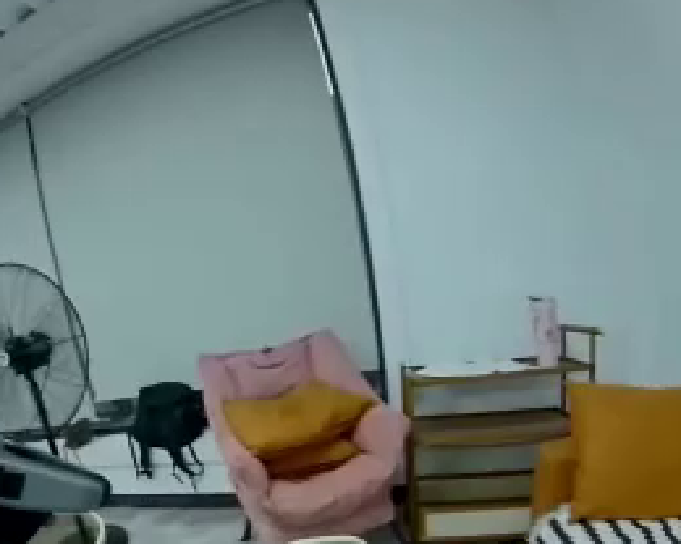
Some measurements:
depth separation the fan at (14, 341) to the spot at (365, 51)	50 cm
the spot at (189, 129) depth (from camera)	196 cm
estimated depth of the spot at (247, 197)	194 cm
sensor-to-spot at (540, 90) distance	167 cm
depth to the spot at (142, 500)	171 cm
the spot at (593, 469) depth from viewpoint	89 cm
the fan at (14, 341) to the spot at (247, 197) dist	124 cm
